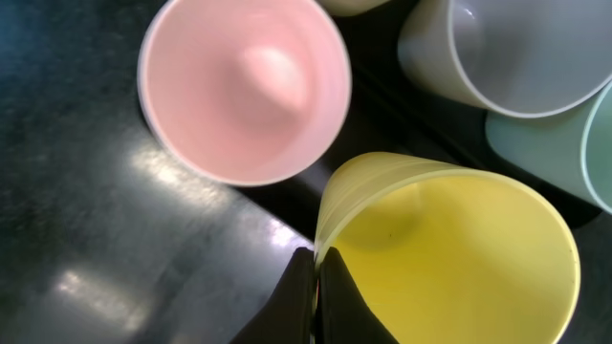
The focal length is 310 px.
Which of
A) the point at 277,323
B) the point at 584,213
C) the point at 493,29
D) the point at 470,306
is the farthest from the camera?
the point at 584,213

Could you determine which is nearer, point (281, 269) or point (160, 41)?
point (160, 41)

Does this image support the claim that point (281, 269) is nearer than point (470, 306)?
No

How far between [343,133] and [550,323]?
5.55 inches

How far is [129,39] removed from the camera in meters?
0.19

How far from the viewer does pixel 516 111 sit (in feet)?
0.42

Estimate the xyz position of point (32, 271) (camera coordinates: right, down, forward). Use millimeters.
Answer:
(-186, 69, 215)

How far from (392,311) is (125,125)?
188 millimetres

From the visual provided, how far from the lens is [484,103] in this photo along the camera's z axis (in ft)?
0.41

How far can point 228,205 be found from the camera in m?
0.21

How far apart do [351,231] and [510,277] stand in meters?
0.07

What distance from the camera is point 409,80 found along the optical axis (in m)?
0.20

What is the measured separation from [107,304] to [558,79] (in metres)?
0.30

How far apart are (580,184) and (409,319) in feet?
0.31

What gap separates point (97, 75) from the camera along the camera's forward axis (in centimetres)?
19.2

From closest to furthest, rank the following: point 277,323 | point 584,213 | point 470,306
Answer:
point 277,323, point 470,306, point 584,213

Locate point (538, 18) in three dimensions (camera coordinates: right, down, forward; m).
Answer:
(0.117, -0.076, 0.150)

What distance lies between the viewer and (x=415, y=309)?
126mm

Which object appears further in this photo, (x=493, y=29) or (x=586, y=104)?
(x=493, y=29)

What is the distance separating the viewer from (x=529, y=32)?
0.16 meters

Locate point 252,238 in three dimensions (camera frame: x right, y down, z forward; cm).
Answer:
(-3.3, 4.7, 22.0)

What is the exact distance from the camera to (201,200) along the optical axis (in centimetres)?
21.2

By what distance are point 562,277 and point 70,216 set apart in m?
0.26
